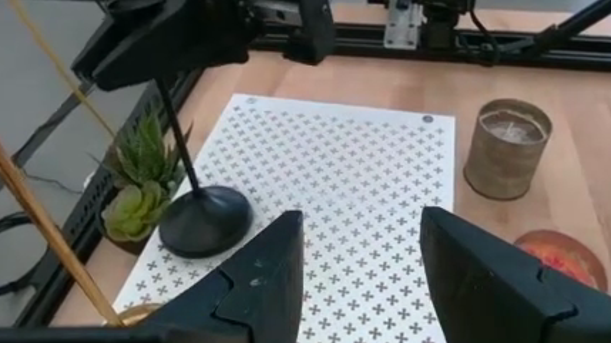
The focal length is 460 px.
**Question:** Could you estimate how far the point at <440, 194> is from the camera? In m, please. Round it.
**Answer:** approximately 0.36 m

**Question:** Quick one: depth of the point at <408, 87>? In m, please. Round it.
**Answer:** approximately 0.67 m

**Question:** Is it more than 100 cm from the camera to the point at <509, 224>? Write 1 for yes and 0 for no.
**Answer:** 0

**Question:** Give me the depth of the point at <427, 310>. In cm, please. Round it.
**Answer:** approximately 29 cm

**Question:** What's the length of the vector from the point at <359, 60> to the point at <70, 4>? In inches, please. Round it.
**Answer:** approximately 102 in

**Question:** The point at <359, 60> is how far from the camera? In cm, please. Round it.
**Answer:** approximately 73 cm

